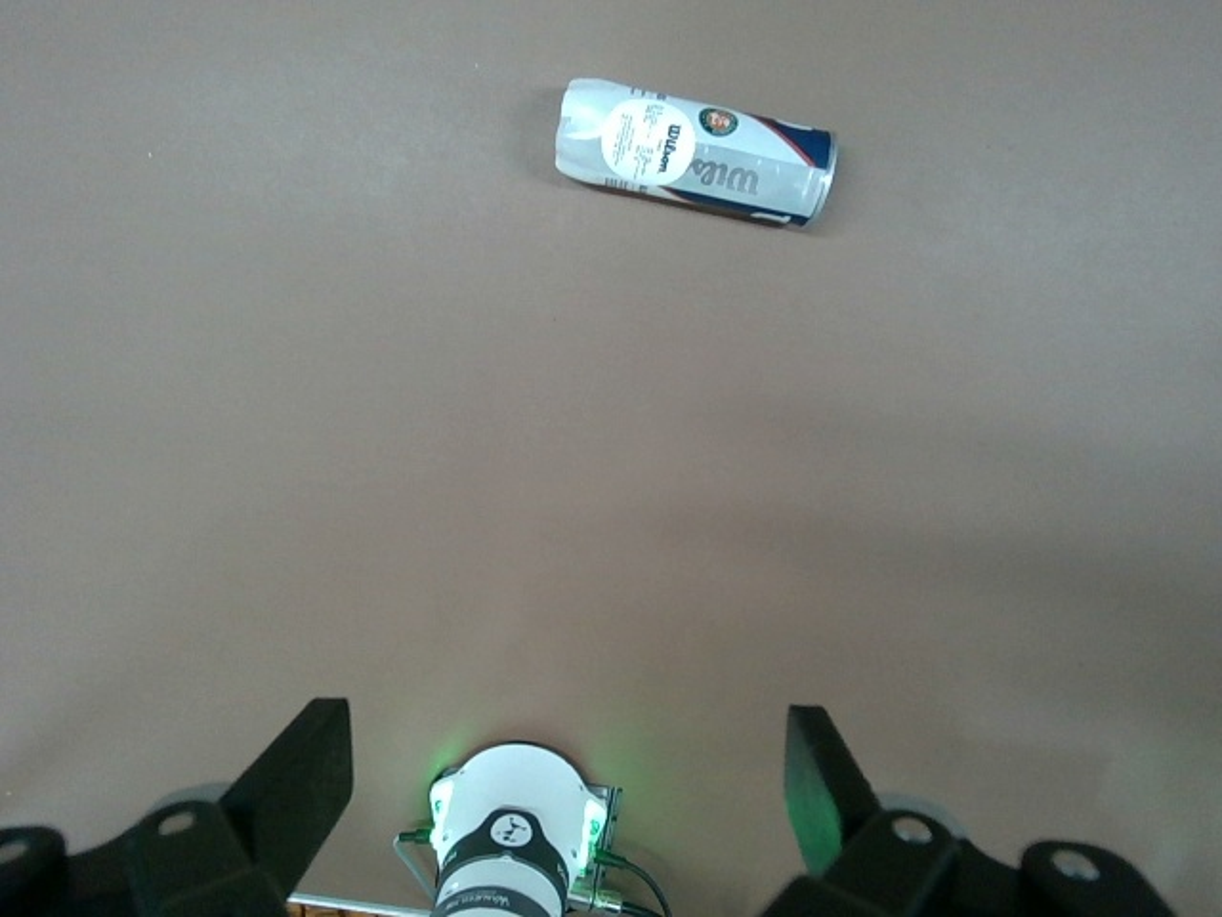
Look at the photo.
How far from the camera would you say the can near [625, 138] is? Depth: 551 mm.
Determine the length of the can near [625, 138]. 210 mm end to end.
